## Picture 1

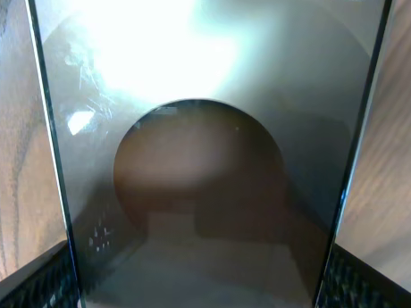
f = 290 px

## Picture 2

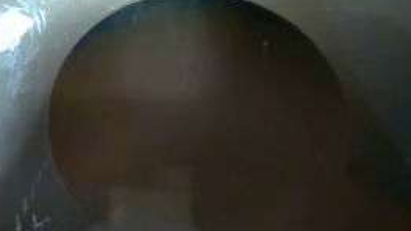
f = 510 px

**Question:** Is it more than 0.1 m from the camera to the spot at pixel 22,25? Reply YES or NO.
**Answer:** NO

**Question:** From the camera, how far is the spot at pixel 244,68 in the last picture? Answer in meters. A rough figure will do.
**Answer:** 0.07 m

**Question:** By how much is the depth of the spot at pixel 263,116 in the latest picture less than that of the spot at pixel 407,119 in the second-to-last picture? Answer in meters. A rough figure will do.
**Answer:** 0.18 m

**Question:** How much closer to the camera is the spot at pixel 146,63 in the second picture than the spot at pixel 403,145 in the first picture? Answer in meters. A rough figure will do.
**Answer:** 0.19 m

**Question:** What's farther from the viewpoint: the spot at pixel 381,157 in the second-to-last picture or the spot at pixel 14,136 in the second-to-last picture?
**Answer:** the spot at pixel 381,157 in the second-to-last picture

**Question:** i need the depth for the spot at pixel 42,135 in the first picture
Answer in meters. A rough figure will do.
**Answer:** 0.20 m

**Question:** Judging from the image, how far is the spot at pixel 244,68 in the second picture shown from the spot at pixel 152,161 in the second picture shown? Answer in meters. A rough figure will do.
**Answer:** 0.02 m

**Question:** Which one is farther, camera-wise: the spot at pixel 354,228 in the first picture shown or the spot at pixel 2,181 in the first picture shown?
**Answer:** the spot at pixel 354,228 in the first picture shown

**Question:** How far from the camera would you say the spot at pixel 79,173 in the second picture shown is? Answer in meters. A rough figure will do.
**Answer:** 0.08 m

